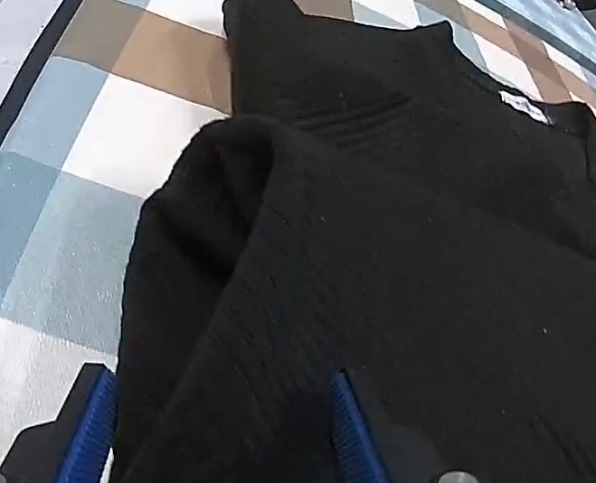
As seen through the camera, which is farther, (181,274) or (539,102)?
(539,102)

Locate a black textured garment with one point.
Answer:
(444, 255)

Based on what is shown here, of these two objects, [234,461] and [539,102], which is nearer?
[234,461]

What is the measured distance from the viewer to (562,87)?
49.7 cm

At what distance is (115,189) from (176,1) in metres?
0.153

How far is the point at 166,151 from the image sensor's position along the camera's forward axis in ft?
0.757

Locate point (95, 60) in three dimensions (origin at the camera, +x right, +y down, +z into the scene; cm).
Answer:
(-9.5, -8.7, 24.6)

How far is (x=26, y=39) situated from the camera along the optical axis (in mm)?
1040

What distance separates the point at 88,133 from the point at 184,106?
0.166ft

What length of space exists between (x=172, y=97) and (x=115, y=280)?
0.105 metres

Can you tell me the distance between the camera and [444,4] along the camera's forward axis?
0.485 metres

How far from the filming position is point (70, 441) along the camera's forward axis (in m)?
0.086

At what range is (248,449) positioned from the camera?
0.130 meters

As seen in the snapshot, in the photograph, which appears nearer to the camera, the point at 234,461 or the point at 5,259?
the point at 234,461

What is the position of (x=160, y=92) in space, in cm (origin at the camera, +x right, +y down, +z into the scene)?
(-6.3, -7.0, 25.0)

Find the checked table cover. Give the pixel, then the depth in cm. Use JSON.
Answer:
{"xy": [56, 209], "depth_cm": 19.1}

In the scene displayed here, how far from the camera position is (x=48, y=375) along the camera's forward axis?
156mm

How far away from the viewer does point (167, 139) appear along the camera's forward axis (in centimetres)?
23.5

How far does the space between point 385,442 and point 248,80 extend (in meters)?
0.204
